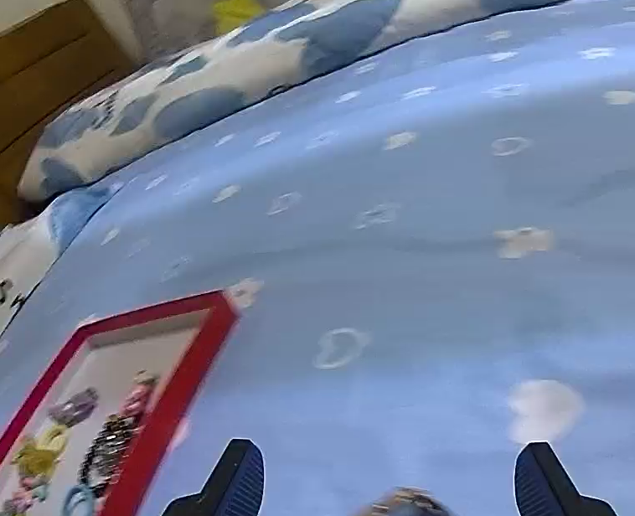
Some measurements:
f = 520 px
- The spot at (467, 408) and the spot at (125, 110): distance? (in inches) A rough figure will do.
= 47
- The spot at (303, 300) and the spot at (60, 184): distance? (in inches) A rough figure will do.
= 42
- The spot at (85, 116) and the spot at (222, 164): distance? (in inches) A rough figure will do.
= 28
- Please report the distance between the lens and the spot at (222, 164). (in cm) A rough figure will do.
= 79
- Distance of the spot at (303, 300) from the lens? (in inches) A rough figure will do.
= 16
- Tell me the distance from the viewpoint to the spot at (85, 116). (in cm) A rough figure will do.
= 127
